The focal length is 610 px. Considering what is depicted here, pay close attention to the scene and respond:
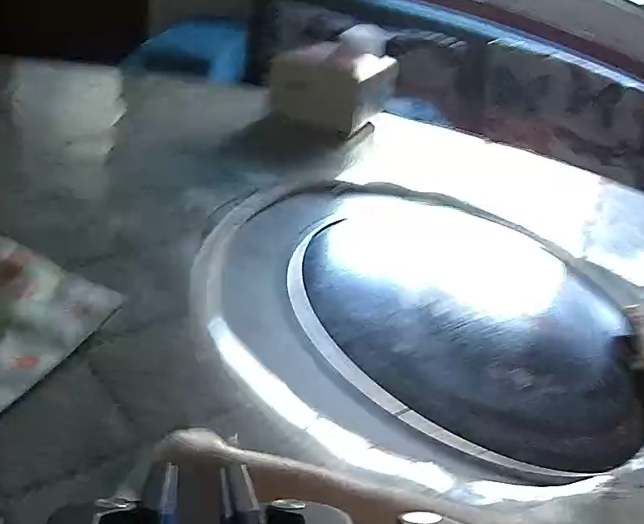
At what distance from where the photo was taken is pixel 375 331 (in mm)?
287

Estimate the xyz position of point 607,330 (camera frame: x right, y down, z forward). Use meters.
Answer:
(0.179, 0.037, 0.347)

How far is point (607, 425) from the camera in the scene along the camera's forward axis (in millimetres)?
265

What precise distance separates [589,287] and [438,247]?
114 millimetres

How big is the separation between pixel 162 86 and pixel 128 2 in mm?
1778

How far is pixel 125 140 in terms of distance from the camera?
1.383 ft

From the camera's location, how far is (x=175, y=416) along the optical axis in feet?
0.67

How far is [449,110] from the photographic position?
187.5cm

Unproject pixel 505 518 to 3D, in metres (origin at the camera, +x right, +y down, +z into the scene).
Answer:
(0.065, 0.083, 0.187)

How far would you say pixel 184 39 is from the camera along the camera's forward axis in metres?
1.41

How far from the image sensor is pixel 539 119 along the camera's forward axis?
6.094 ft

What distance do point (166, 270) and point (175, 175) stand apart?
4.63 inches

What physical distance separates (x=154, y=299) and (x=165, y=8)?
1.95 m

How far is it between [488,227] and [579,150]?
65.72 inches

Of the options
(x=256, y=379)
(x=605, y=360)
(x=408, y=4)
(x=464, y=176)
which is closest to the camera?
(x=256, y=379)

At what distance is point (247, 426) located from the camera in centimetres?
20.9

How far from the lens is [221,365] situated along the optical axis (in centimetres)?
23.4

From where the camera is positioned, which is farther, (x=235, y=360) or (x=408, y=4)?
(x=408, y=4)

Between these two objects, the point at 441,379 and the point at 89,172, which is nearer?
the point at 441,379

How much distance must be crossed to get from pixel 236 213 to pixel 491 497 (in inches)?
8.52

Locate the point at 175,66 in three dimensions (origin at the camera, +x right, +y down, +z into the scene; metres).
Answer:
(-0.301, -0.432, 1.256)

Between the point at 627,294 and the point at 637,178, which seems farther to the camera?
the point at 637,178

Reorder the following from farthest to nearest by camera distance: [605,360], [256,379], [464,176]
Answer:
[464,176]
[605,360]
[256,379]
